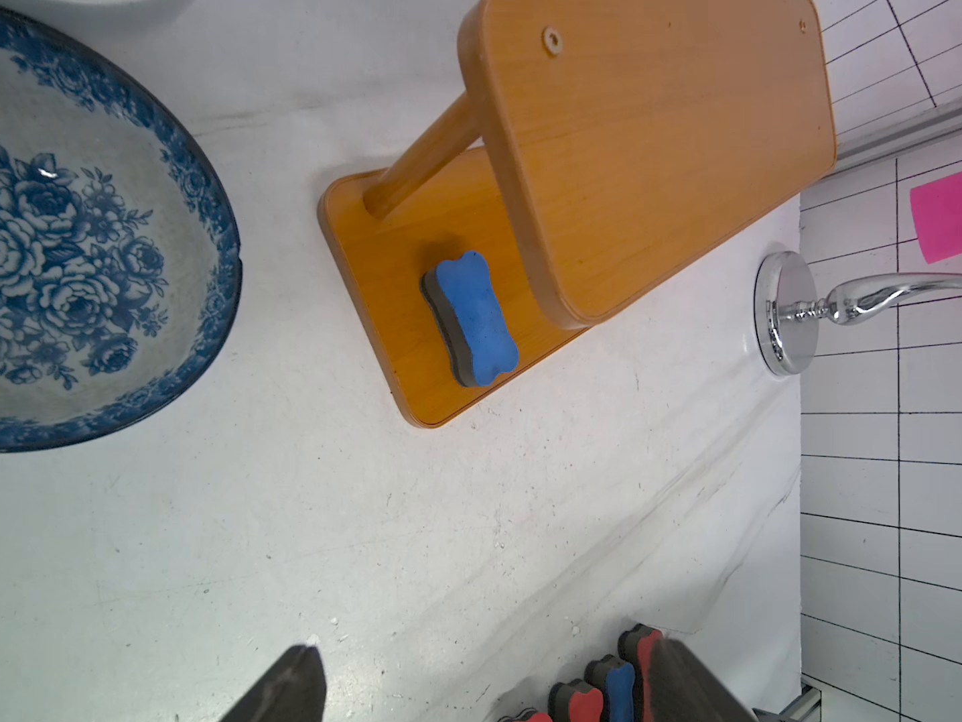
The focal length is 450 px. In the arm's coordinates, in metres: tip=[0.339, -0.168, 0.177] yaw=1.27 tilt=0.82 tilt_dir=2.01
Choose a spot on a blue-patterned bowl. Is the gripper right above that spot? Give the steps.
Blue-patterned bowl: at (24, 269)
Where the gripper would land: (270, 528)
Gap right in the picture ~ -0.088 m
Gap up in the picture ~ 0.101 m
Picture right, in the arm's axes = (cos(yaw), sin(yaw)) = (cos(1.27), sin(1.27)) = (0.296, 0.955)
Picture up, in the arm's axes = (-sin(yaw), cos(yaw)) = (-0.955, 0.296)
Move = gap right * picture right + gap up * picture up = -0.088 * (0.296, 0.955) + 0.101 * (-0.955, 0.296) = (-0.123, -0.054) m
New position = tip + move = (0.339, -0.168) + (-0.123, -0.054) = (0.216, -0.222) m
Distance to move = sqrt((-0.123)**2 + (-0.054)**2) = 0.134 m
Lined up (within 0.02 m)? 0.134 >= 0.02, so no
